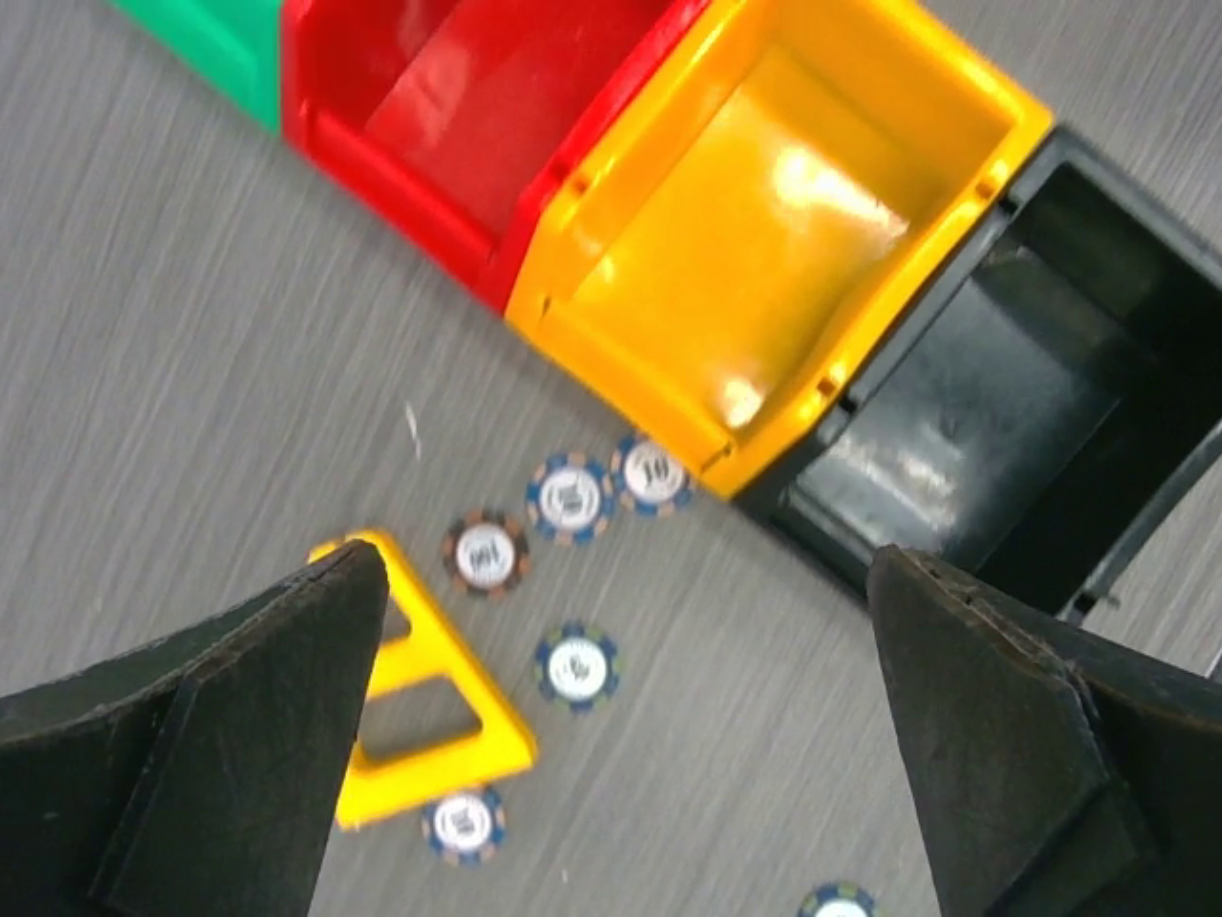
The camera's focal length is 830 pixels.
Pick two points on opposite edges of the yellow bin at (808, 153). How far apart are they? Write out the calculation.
Physical size ≈ 11.9 cm
Edges: (635, 101), (897, 315)
Size in the image = √((897 - 635)² + (315 - 101)²) = 338 px
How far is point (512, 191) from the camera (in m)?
0.372
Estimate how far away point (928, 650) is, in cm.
12.0
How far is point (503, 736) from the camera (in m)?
0.372
